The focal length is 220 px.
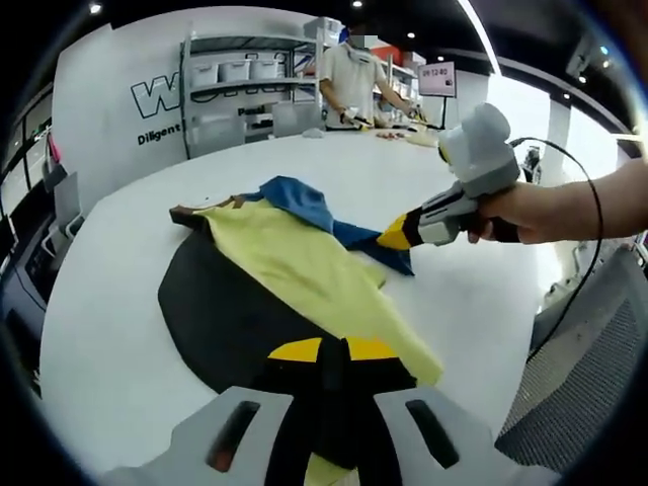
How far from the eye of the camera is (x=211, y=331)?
15.6cm

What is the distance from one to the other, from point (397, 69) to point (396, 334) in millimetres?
4330

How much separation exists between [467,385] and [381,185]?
419mm

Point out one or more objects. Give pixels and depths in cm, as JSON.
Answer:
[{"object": "dark template", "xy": [218, 314], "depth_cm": 16.9}]

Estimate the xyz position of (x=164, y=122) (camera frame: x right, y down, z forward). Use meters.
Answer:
(-1.811, -1.325, 1.553)

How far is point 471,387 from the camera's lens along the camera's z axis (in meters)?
0.122

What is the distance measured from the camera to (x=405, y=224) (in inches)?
8.69

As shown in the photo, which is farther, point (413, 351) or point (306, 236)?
point (306, 236)

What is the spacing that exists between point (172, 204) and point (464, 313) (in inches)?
22.46

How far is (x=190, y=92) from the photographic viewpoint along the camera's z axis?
1.219 meters

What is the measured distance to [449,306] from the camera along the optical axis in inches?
7.76

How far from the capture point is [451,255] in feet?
0.872

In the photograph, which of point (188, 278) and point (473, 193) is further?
point (188, 278)

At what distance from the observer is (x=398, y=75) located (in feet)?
10.330

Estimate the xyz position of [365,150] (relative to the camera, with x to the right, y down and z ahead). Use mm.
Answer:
(139, -358, 776)

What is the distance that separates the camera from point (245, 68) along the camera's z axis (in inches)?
57.55

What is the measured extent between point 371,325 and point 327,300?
49 millimetres

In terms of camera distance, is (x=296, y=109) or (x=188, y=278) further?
(x=296, y=109)
